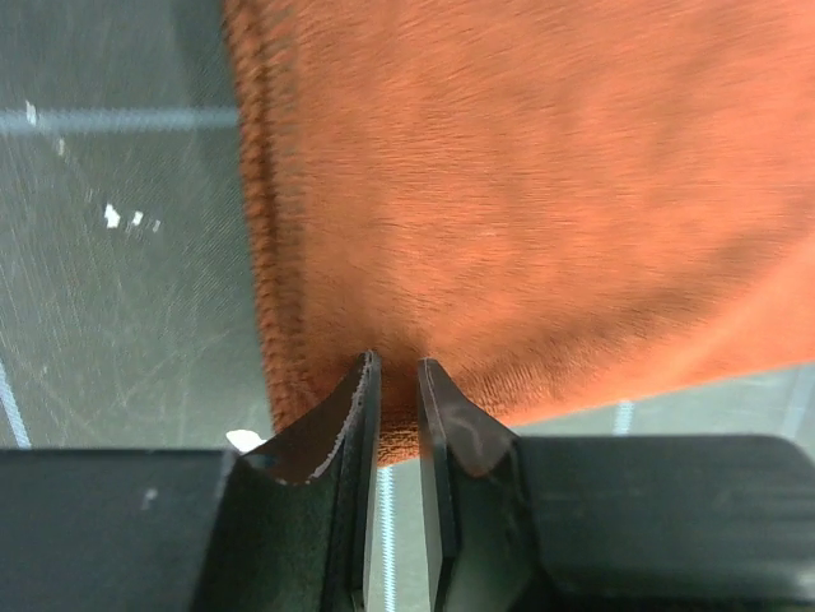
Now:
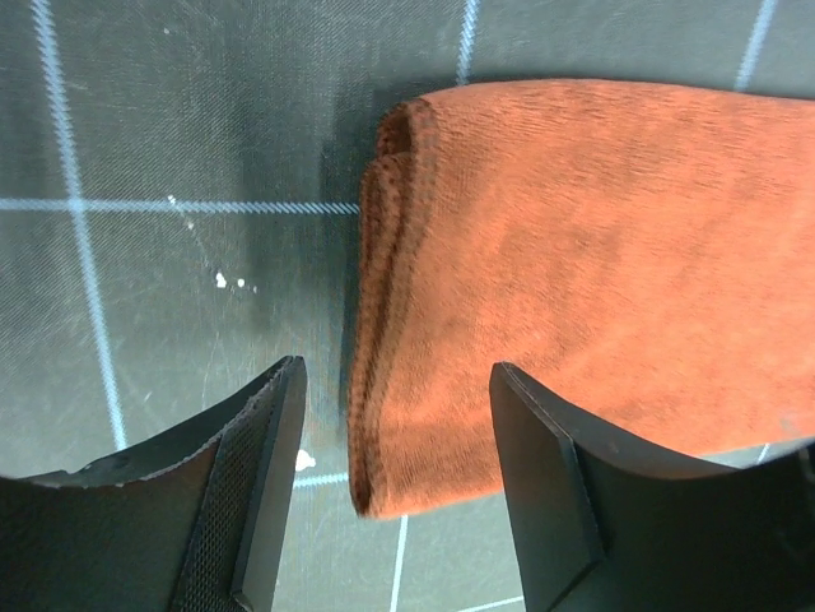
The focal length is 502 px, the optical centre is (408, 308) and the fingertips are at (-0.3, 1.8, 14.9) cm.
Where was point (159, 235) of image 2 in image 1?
[23, 160]
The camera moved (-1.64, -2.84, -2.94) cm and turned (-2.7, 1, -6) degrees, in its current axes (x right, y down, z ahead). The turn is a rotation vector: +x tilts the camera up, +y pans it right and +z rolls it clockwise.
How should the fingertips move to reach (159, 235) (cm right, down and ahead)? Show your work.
Match in image 1: (23, 160)
Lens distortion: small
With the camera's turn undone = (23, 160) rotated by (2.7, -1, 6) degrees = (22, 90)
Shift in y = 90 - 235 = -145 px
Pixels from centre = 90 - 308 = -218 px
Depth = (focal length * move down - pixels from centre * move ahead) / shift = (502 * (-2.84) - (-218) * (-2.94)) / (-145) = (-1425.68 - 640.92) / (-145) = -2066.6 / (-145) = 14.3 cm
Right of the camera = (x - centre x) * depth / focal length = (159 - 408) * 14.3 / 502 = -7.1 cm
Down from the camera = (y - centre y) * depth / focal length = (235 - 308) * 14.3 / 502 = -2.1 cm
From the fingertips = (right, down, depth) - fingertips = (-7.1, -2.1, 14.3) - (-0.3, 1.8, 14.9) = (-6.8, -3.9, -0.6) cm
Between the fingers? no
